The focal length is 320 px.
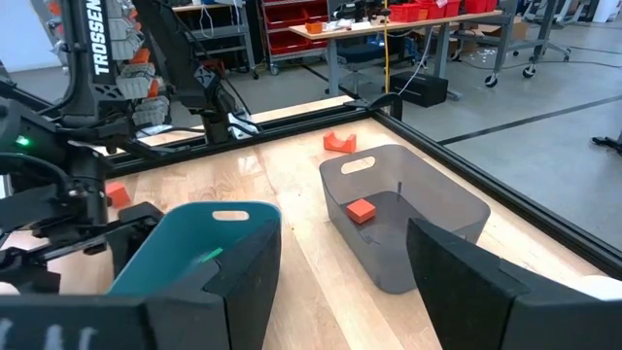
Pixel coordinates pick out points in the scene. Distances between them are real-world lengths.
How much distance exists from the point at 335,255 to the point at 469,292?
0.346m

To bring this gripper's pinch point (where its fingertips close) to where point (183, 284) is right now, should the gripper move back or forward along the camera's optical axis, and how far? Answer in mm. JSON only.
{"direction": "back", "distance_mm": 48}

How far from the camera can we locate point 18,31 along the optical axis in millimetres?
3473

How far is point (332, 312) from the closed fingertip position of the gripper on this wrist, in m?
0.262

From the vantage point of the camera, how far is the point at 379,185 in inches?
19.43

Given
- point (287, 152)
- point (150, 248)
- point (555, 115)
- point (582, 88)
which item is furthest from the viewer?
point (582, 88)

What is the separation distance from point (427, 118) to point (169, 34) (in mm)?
2324

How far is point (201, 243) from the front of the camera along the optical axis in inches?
16.22

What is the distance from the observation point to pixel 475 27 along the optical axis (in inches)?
137.78

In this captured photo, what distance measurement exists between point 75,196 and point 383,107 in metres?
0.627

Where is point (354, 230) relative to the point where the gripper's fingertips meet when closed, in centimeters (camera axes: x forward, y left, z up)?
(26.0, -3.9, -4.7)

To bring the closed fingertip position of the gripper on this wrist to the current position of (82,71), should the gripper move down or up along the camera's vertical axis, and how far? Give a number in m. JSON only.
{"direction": "up", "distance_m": 0.149}

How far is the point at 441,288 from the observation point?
0.263 ft

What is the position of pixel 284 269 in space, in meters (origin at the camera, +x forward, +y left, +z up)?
(0.392, 0.036, -0.118)

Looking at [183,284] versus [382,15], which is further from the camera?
[382,15]

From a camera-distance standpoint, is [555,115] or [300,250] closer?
[300,250]

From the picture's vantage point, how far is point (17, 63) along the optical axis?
3582mm

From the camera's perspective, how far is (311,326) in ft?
1.065

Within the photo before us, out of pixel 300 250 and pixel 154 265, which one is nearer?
pixel 154 265

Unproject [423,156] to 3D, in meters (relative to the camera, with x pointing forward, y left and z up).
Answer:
(0.589, -0.210, 0.038)

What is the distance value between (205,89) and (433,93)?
97.21 inches

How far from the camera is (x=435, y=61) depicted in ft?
9.604

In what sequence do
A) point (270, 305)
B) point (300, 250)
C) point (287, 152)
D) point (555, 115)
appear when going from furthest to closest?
point (555, 115) > point (287, 152) > point (300, 250) > point (270, 305)

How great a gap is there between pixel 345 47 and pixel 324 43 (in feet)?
3.112

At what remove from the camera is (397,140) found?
2.139ft

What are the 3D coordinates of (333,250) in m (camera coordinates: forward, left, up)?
(0.411, -0.028, -0.098)

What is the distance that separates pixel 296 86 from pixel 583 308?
3379 mm
